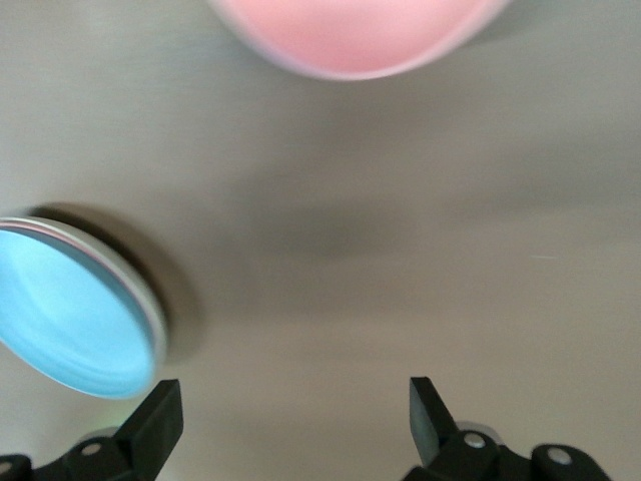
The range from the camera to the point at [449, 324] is 30 centimeters.
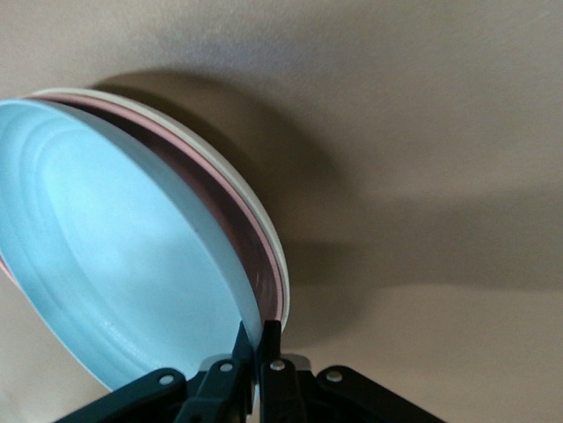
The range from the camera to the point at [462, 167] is 14 centimeters.
